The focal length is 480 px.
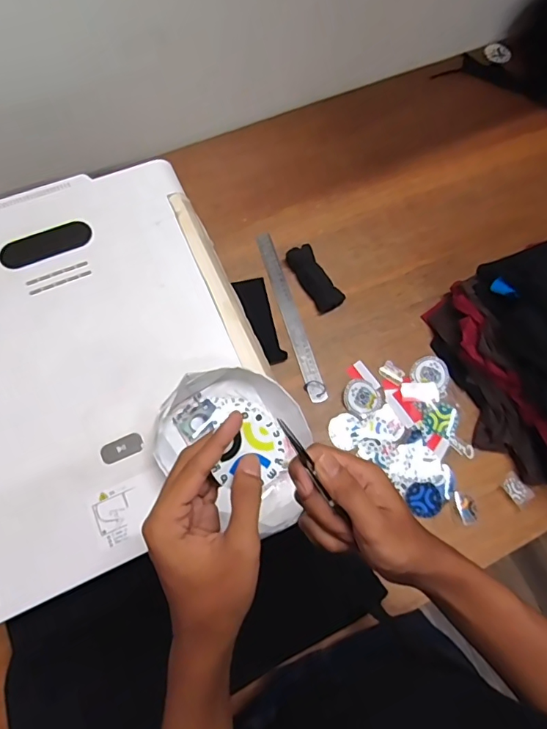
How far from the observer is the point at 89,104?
1051mm

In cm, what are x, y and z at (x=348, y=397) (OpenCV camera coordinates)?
(12.2, 5.4, 77.7)

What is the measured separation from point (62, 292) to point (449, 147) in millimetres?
776

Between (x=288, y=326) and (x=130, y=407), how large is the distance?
12.85 inches

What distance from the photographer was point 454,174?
0.93 meters

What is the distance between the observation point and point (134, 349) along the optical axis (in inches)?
24.20

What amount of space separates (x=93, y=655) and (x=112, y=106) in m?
1.02

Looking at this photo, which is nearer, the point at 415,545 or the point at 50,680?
the point at 415,545

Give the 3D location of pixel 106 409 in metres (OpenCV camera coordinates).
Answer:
(-0.206, 0.056, 0.591)

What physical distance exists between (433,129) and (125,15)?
618 mm

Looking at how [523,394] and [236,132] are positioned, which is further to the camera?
[236,132]

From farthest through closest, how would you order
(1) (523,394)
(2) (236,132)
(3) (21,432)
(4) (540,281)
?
(2) (236,132)
(1) (523,394)
(4) (540,281)
(3) (21,432)

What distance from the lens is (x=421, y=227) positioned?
2.921ft

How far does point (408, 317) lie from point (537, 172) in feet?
1.41

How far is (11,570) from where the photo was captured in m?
0.53

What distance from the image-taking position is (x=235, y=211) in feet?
2.95

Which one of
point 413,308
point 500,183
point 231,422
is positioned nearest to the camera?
point 231,422

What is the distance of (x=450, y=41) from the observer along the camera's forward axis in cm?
95.4

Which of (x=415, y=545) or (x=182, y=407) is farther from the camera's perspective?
(x=182, y=407)

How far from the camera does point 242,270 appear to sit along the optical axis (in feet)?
2.76

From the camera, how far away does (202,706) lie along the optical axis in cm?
29.9

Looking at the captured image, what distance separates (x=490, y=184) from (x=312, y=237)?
14.53 inches

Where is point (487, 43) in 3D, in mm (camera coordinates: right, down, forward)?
(466, -700, 1042)
